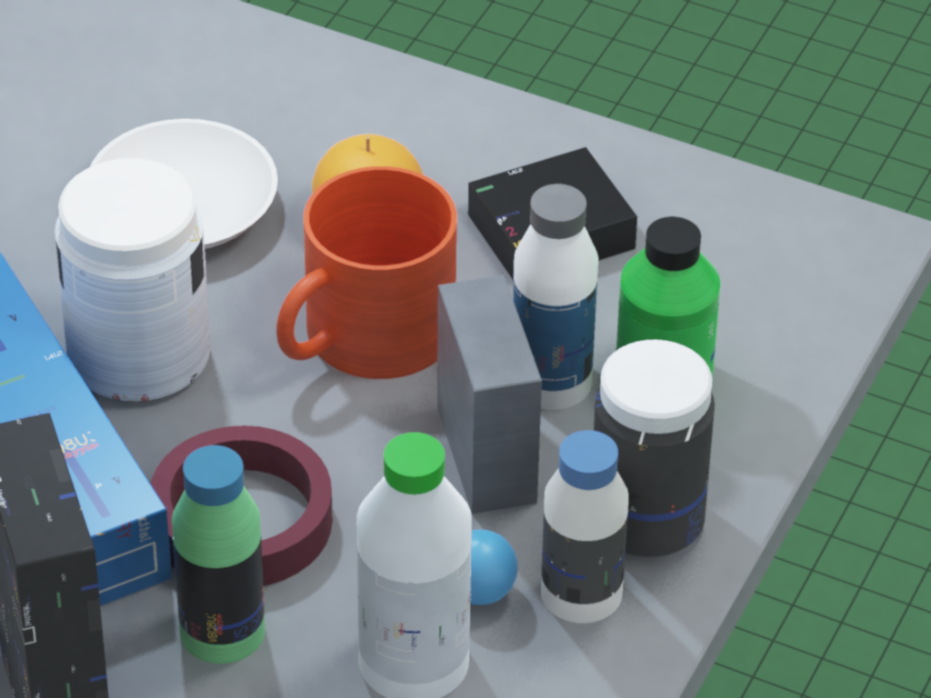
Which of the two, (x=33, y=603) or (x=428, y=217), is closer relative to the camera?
(x=33, y=603)

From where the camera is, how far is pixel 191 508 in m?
1.776

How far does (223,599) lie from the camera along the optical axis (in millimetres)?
1807

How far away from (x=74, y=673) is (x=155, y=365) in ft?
0.898

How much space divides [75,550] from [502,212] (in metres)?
0.471

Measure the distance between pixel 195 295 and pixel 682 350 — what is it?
0.279 m

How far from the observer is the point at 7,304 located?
1953 mm

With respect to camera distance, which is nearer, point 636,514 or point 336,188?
point 636,514

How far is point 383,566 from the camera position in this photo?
175.7cm

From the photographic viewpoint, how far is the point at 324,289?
77.25 inches

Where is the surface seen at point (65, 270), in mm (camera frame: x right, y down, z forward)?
(-218, -43, 1924)

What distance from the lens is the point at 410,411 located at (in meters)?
1.975

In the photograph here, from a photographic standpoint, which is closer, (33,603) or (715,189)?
(33,603)

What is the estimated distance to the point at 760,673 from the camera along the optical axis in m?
2.762

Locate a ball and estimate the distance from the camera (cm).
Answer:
(491, 567), 184.6 cm

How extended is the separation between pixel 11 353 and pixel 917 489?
1.165m

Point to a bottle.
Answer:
(585, 531)

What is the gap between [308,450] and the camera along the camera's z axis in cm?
192.0

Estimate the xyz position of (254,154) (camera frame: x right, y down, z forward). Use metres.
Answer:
(-0.126, -0.115, 2.098)
